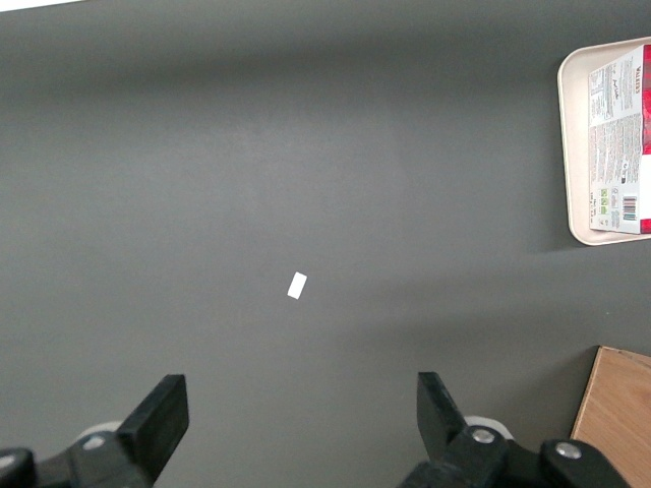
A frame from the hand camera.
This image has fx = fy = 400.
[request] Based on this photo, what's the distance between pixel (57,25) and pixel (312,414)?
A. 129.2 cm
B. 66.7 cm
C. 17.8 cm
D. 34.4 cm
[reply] B
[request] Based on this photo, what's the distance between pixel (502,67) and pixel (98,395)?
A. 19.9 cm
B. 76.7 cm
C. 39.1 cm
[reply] B
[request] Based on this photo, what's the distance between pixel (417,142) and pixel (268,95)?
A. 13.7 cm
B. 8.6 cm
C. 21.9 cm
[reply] C
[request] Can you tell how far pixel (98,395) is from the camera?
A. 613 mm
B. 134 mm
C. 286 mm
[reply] A
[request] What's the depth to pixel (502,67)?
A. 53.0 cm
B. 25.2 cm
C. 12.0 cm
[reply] A
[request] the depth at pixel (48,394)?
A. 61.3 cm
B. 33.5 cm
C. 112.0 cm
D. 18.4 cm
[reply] A
